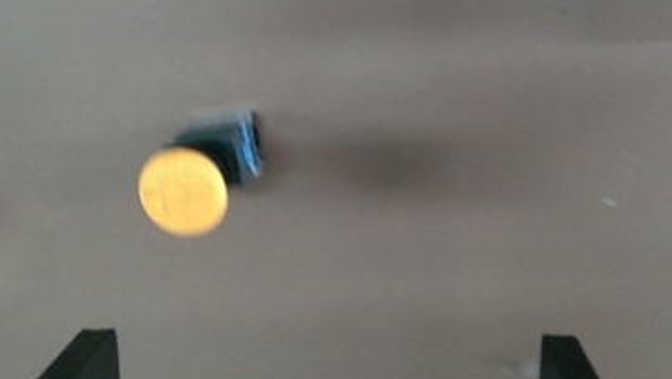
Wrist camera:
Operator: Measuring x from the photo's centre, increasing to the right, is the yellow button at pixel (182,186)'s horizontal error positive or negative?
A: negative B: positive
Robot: A
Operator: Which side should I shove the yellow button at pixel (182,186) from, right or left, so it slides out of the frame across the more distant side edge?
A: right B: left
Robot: B
